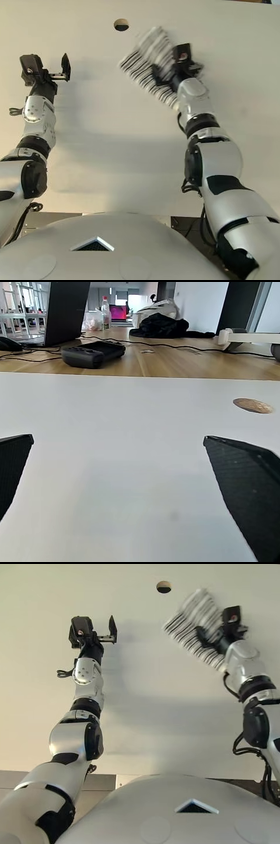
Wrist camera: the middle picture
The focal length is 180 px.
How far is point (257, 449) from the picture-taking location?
0.066 m

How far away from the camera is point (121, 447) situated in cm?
17.7

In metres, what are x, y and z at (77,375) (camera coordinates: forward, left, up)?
(0.371, 0.133, 0.099)

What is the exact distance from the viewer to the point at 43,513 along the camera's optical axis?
0.362 feet

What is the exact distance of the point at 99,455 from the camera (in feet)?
0.539

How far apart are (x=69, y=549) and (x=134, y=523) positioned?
4.0 cm

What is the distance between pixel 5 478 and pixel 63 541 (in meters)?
0.055

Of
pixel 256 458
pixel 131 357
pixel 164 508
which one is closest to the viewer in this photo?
pixel 256 458

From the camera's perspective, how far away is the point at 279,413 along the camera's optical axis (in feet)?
0.874

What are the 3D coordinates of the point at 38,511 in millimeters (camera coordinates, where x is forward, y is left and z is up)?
(111, 68, -60)

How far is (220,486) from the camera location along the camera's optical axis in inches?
3.33

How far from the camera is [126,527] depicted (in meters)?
0.107

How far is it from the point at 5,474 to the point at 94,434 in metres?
0.123

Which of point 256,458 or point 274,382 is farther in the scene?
point 274,382

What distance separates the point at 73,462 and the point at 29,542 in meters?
0.068

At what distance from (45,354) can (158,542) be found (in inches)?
23.26

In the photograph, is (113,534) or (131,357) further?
(131,357)

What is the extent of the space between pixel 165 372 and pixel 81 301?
1.942ft

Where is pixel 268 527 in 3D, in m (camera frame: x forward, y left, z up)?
(0.053, -0.037, -0.031)

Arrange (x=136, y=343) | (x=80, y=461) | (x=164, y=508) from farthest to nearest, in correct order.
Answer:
(x=136, y=343)
(x=80, y=461)
(x=164, y=508)

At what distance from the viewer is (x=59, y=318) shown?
0.633m

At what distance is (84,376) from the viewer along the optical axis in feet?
1.199
